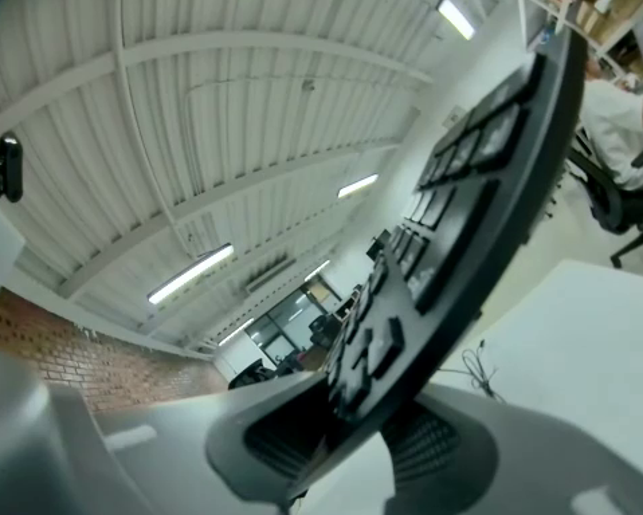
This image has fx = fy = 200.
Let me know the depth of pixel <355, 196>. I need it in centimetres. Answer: About 503.2 cm.
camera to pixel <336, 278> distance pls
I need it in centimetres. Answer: About 566.7 cm.
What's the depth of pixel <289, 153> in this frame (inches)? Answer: About 100.9 in.
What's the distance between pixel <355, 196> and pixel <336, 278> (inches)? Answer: About 89.3 in.
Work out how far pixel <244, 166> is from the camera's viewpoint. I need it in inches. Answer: About 88.6 in.
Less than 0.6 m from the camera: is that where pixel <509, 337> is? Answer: Yes.
